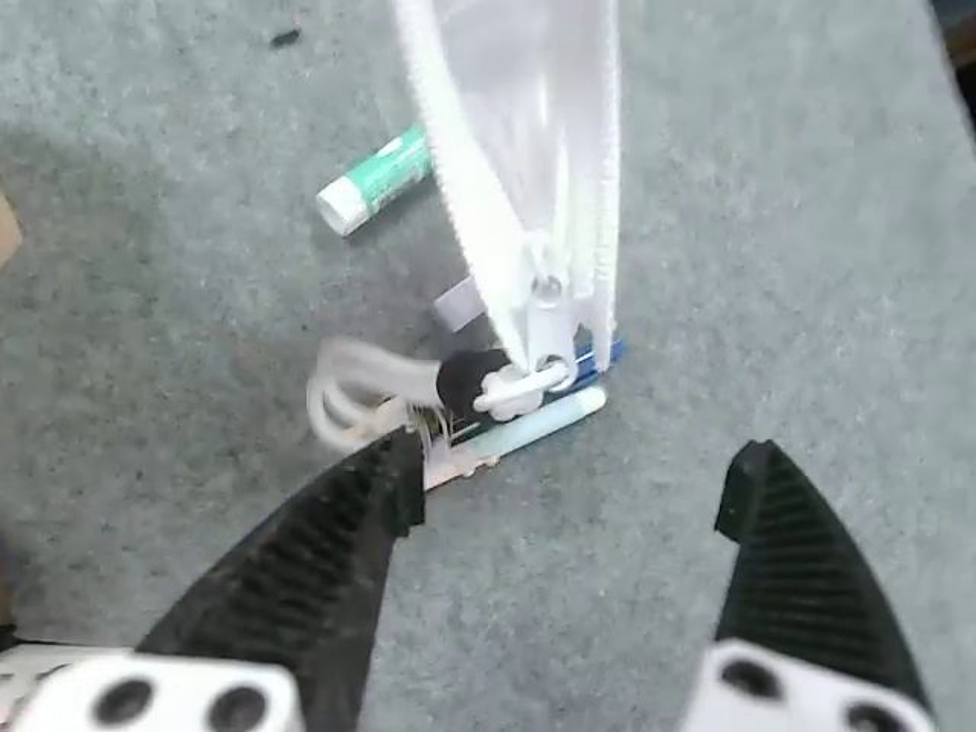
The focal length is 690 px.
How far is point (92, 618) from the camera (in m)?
0.250
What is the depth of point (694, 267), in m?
0.355
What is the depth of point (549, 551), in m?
0.315
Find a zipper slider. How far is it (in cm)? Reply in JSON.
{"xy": [537, 313], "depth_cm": 13.8}
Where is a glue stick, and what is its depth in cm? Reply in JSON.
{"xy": [374, 179], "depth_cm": 28.1}
